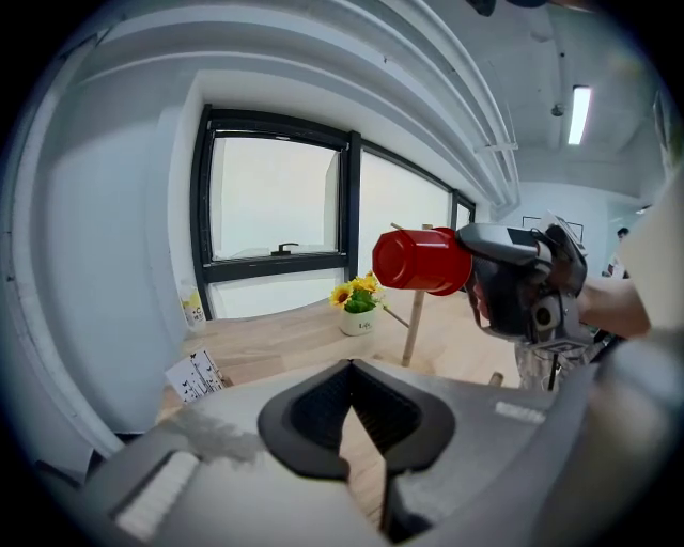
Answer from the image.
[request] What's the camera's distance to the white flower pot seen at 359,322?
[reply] 488 millimetres
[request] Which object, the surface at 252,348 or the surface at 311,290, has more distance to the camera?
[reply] the surface at 311,290
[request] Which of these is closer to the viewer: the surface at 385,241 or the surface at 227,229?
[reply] the surface at 385,241
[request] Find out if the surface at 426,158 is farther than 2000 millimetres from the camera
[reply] no
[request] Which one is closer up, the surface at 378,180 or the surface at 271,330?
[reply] the surface at 271,330
